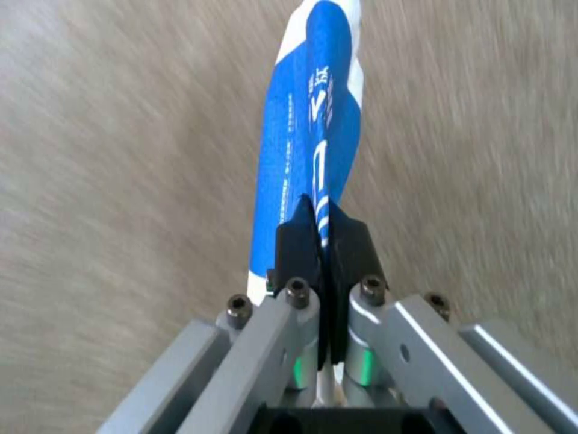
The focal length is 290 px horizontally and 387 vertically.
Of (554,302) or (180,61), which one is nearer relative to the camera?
(554,302)

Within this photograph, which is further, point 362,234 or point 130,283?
point 130,283

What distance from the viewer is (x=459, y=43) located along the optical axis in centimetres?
18.7

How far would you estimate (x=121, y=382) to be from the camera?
0.17m

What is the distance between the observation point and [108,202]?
0.20 meters

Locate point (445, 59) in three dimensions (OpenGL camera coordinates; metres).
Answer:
(0.100, 0.074, -0.186)

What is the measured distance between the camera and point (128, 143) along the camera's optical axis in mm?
205

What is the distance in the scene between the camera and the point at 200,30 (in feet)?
0.70

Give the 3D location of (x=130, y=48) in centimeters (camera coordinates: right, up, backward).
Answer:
(-12.0, 9.4, -22.0)

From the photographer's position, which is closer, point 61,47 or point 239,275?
point 239,275

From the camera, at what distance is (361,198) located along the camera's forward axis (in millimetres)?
177

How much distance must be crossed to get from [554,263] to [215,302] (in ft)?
0.62

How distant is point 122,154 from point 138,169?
17 mm

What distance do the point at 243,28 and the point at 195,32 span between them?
0.120 feet

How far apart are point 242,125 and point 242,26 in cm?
5.8

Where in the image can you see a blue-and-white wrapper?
(313, 132)

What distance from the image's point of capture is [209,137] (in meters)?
0.20

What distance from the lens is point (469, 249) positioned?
164mm
